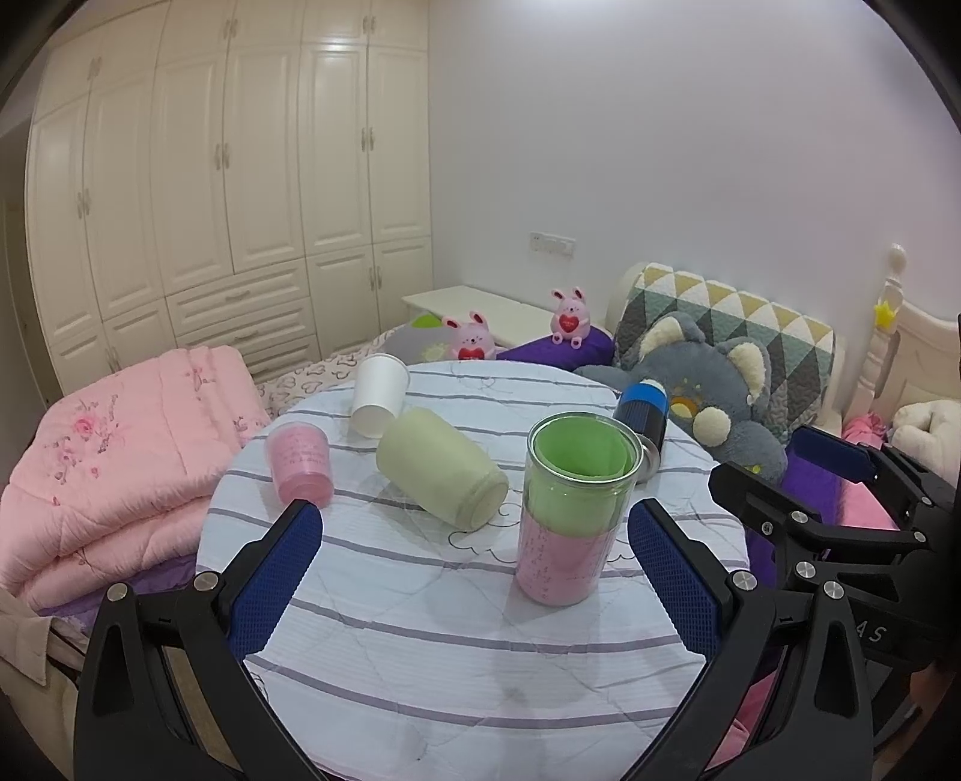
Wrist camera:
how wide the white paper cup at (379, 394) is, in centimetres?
~6 centimetres

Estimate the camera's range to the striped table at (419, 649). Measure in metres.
~0.21 metres

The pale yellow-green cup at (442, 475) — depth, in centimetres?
~29 centimetres

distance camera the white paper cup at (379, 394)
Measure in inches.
~16 inches

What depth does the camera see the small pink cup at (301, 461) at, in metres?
~0.30 metres

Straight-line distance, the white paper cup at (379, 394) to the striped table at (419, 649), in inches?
~11 inches

